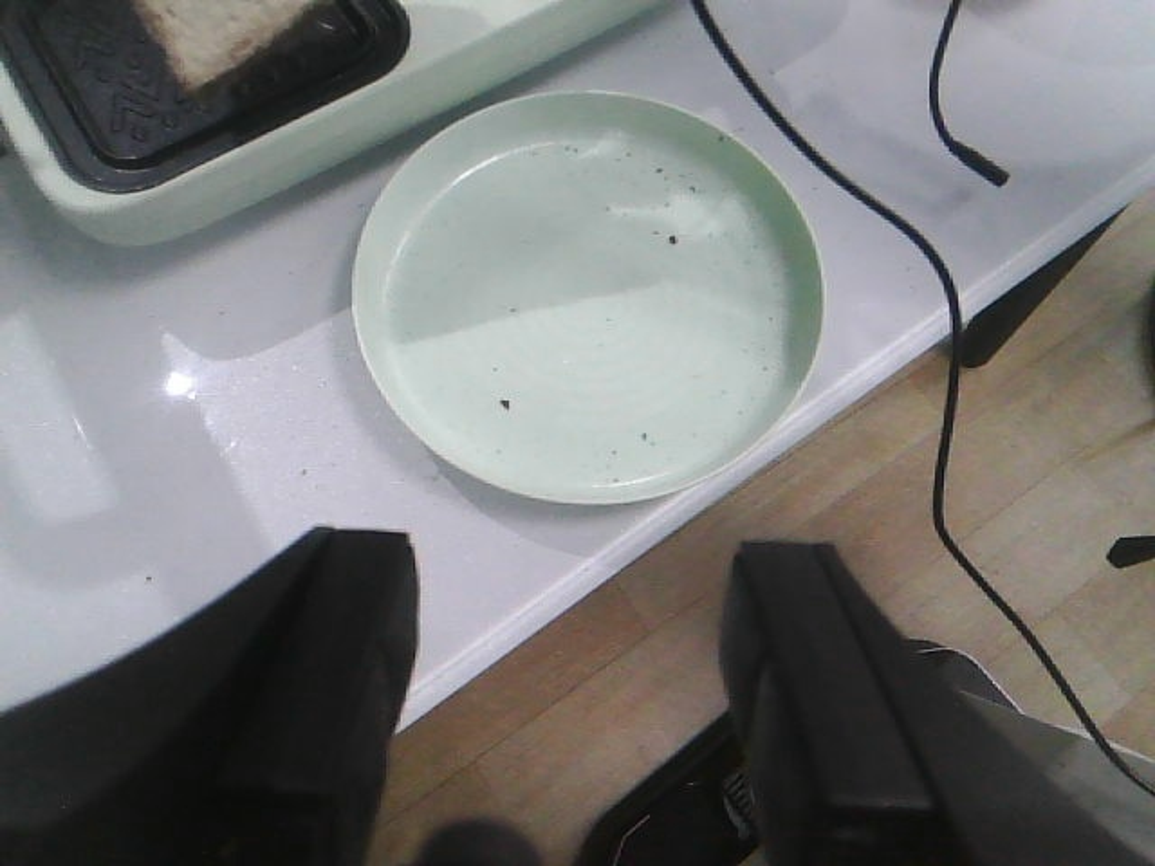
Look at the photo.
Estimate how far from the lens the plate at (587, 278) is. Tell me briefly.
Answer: The z-distance from the camera to the plate at (587, 278) is 36.7 cm.
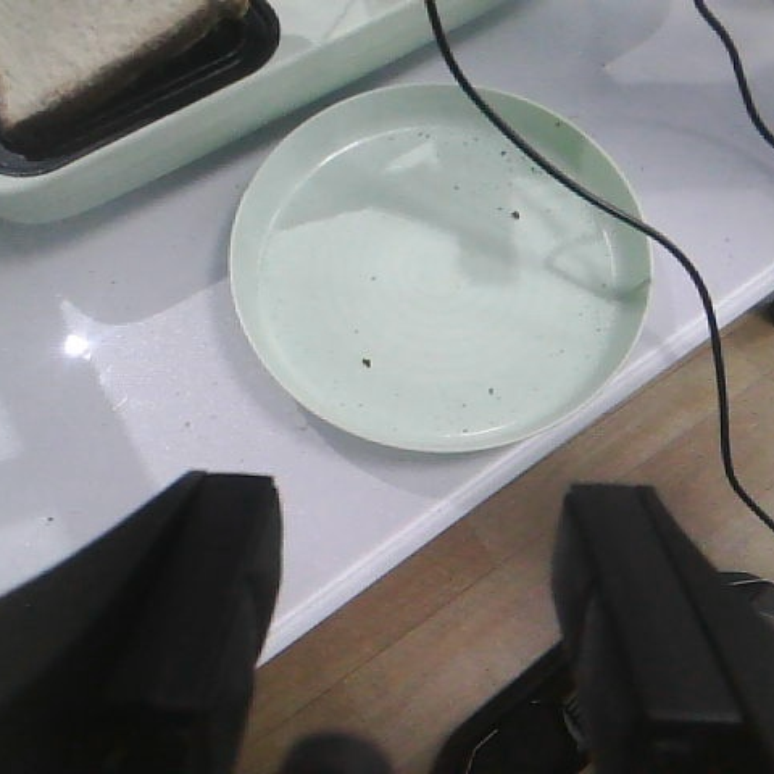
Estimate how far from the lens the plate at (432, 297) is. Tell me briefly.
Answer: The z-distance from the camera to the plate at (432, 297) is 35.7 cm.
